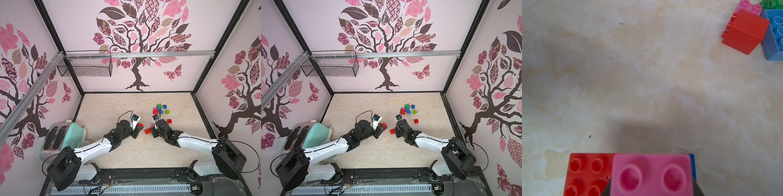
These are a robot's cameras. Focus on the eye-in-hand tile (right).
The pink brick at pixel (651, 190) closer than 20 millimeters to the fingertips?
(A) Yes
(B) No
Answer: B
